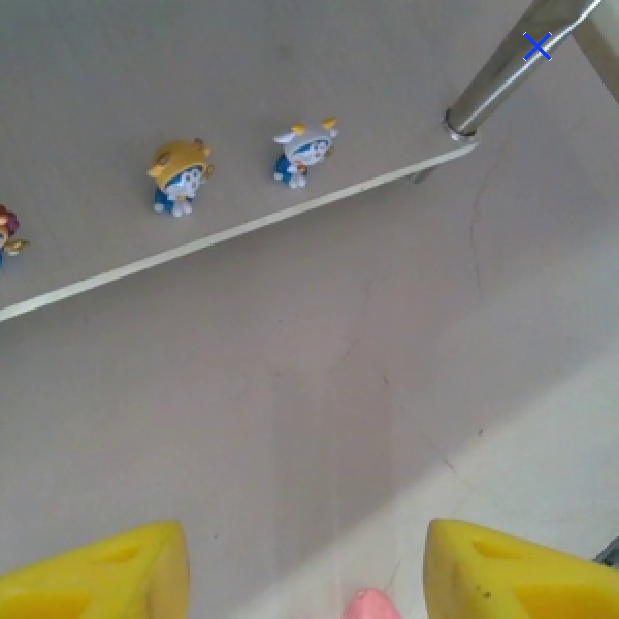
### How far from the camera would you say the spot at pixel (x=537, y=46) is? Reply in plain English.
In camera coordinates, the spot at pixel (x=537, y=46) has a depth of 37.6 cm.

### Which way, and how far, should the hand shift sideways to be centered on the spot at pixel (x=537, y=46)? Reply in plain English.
Relative to the jaws, the side-to-side position of the spot at pixel (x=537, y=46) is 14.8 cm to the right.

